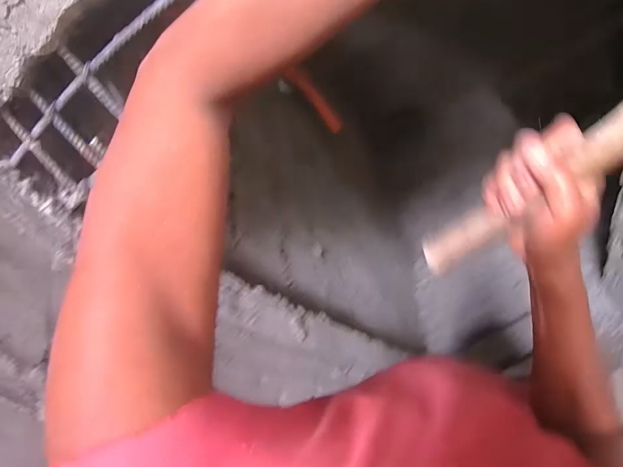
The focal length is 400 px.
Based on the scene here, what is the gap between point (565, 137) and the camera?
25.2 centimetres

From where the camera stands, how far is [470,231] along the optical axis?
348mm

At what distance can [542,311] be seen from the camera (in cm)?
31.3

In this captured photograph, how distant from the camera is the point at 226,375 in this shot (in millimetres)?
680

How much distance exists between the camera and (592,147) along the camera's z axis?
0.229 m

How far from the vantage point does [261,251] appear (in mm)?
1090

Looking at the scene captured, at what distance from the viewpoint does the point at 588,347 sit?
0.296m

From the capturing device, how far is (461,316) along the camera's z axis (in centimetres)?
199.4
